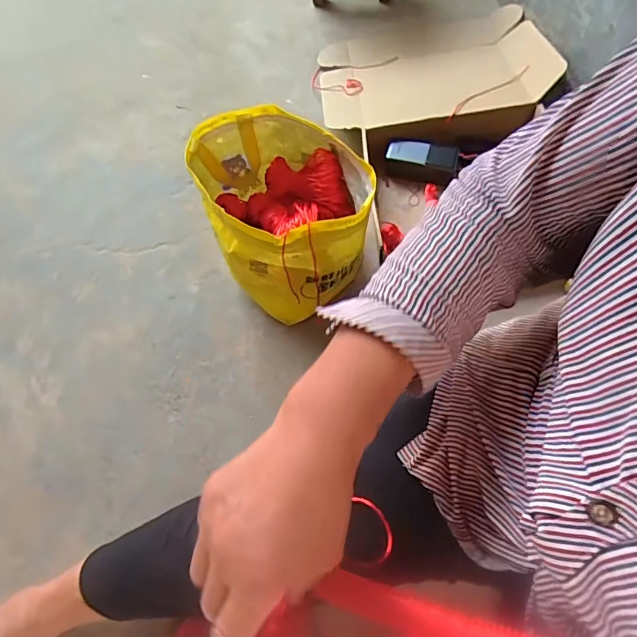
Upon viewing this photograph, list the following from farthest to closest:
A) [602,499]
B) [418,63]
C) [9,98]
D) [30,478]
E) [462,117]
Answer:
[9,98]
[418,63]
[462,117]
[30,478]
[602,499]

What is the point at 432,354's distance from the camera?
0.30m

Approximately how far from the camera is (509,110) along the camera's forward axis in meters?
0.81

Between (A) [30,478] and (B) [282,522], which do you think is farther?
(A) [30,478]

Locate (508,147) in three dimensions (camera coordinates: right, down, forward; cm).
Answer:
(12.6, -11.4, 31.1)

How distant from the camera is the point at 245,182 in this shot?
799 millimetres

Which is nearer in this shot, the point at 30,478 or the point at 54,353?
the point at 30,478

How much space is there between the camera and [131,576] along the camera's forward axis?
1.893 feet

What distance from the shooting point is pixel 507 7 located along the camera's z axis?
914mm

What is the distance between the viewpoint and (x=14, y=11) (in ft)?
5.28

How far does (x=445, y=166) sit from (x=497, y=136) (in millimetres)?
103

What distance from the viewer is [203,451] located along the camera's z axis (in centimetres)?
74.6

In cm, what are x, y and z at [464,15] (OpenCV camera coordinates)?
(29.5, -61.3, 95.0)

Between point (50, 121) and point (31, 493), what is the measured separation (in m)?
0.79

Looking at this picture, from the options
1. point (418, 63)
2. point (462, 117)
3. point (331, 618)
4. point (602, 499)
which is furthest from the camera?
point (418, 63)

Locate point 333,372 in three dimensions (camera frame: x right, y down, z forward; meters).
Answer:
(0.009, 0.033, 0.292)

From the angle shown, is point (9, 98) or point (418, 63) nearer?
point (418, 63)

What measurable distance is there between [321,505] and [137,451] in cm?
58.4

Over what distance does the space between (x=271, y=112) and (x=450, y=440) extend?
1.731 ft

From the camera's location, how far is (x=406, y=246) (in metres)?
0.32

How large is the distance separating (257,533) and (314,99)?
935 millimetres

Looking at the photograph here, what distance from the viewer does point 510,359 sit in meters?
0.39

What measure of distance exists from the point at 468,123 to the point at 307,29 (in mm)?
463
